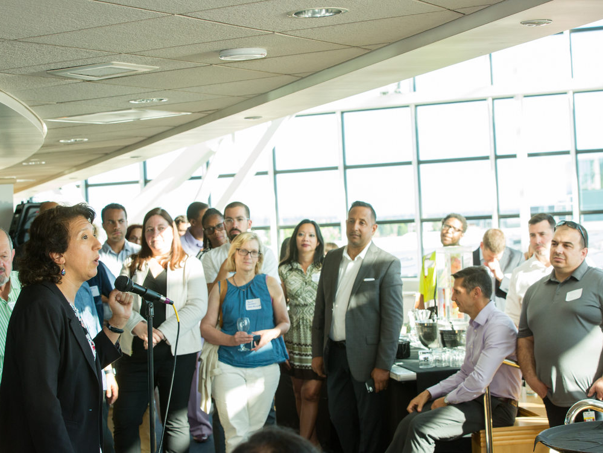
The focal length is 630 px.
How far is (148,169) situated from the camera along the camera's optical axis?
536 inches

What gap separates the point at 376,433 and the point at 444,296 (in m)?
1.52

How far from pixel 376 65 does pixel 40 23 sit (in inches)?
74.0

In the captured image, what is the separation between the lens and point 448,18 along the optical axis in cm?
296

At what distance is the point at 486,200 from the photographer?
11.8 meters

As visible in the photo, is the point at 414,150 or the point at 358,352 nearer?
the point at 358,352

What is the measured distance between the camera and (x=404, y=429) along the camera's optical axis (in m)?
3.55

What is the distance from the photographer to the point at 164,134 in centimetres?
664

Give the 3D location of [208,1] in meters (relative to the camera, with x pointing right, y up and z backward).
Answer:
(-0.35, 0.84, -2.38)

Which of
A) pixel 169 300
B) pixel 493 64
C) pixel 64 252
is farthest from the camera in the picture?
pixel 493 64

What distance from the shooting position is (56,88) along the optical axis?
3.91 metres

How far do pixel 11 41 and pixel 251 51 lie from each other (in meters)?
1.14

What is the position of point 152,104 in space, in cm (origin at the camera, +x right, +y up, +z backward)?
(-112, 92, -480)

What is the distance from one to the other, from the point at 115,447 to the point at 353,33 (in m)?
2.64

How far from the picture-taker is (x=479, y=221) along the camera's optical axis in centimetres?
1183

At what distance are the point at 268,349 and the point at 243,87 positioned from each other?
181cm

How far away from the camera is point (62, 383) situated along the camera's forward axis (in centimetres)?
206

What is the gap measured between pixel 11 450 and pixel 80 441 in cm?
21

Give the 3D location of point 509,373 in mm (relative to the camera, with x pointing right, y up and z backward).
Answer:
(1219, -859, -3710)

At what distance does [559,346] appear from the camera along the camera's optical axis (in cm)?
323

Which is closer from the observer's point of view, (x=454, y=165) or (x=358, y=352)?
(x=358, y=352)

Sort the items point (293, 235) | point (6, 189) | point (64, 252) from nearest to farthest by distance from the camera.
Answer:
point (64, 252)
point (293, 235)
point (6, 189)
